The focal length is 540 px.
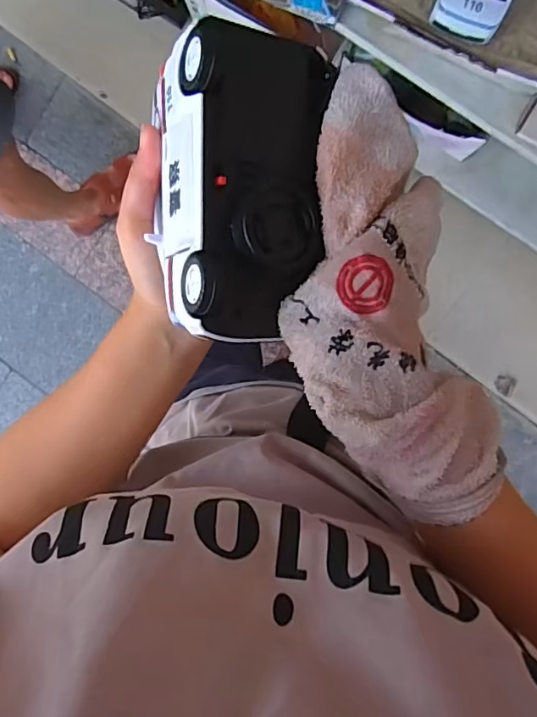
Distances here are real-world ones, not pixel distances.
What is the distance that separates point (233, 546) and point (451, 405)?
0.119m

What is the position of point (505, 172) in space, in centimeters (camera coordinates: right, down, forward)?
(41.4, -33.0, 98.3)

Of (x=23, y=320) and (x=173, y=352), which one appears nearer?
(x=173, y=352)

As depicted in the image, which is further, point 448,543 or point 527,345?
point 527,345

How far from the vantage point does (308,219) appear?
0.252 m

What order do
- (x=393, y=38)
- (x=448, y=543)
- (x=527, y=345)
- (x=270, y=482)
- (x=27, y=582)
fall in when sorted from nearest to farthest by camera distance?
(x=27, y=582), (x=448, y=543), (x=270, y=482), (x=393, y=38), (x=527, y=345)

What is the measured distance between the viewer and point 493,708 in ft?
0.655

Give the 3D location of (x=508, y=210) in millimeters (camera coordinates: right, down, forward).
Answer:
(434, -272, 1022)

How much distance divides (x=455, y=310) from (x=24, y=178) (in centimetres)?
85.9

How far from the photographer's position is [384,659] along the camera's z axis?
0.206 m

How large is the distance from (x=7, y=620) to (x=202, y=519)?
8.5cm

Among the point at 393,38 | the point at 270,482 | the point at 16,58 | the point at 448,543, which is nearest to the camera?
the point at 448,543

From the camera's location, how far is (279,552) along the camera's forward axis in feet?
0.790

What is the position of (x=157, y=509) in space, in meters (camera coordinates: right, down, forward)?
(-0.050, 0.067, 0.238)

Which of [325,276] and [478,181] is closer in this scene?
[325,276]

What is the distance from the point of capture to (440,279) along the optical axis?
109.1 centimetres

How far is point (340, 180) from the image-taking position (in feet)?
0.806

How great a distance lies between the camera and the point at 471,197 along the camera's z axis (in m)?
1.019

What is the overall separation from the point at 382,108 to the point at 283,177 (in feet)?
0.179

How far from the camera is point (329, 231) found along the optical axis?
0.820 feet

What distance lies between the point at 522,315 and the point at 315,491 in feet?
2.996

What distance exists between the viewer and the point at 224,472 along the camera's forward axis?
33.7cm

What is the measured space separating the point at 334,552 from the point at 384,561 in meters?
0.021
